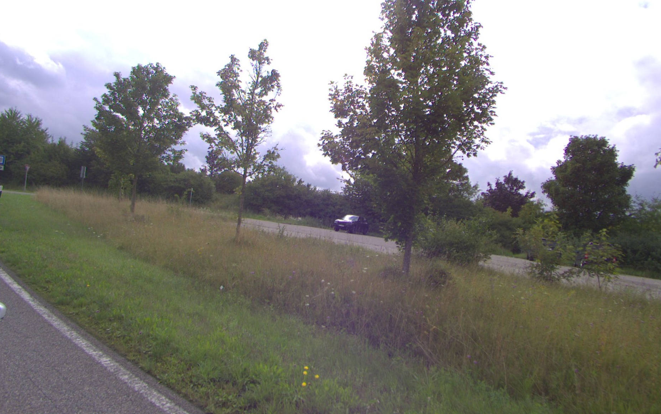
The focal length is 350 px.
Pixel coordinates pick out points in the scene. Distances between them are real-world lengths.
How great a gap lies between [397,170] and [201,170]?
47039 mm

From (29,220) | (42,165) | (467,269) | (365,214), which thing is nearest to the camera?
(467,269)

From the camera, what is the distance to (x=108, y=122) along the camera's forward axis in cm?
1566

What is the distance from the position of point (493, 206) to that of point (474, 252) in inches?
1321

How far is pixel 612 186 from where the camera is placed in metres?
30.4

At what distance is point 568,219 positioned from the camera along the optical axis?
101 ft

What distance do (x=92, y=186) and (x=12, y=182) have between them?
7925 millimetres

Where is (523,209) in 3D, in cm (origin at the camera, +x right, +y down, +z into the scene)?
(1951, 29, 3525)

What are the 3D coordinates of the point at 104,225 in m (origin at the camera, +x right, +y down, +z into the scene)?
(-8.50, 0.67, 13.29)

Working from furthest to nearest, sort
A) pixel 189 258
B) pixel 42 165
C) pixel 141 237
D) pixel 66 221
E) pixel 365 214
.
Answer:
1. pixel 42 165
2. pixel 365 214
3. pixel 66 221
4. pixel 141 237
5. pixel 189 258

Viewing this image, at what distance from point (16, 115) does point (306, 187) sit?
121ft

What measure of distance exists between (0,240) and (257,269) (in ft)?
18.2

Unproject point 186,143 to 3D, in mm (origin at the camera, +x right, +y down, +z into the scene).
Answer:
(-7154, -3020, 17538)

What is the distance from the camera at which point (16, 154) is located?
1787 inches

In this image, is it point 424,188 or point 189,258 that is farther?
point 189,258

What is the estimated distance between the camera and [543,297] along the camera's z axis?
8.06 metres

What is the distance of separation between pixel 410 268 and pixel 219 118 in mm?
7285

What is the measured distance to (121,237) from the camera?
11007 millimetres

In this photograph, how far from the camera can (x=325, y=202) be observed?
40.5 m

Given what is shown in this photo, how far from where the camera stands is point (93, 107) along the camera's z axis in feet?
52.1

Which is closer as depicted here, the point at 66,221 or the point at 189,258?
the point at 189,258

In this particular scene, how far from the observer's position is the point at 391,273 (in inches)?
329
